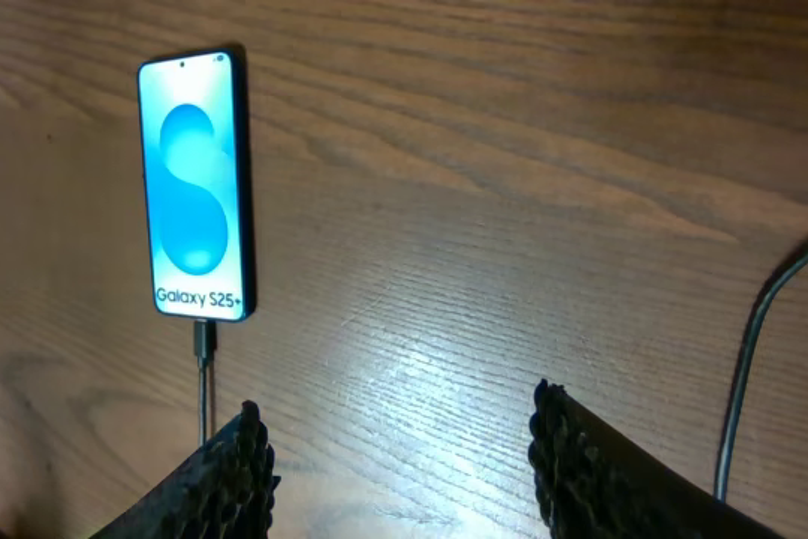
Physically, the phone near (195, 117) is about 15.5 cm in length.
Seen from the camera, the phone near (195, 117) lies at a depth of 28.0 cm.
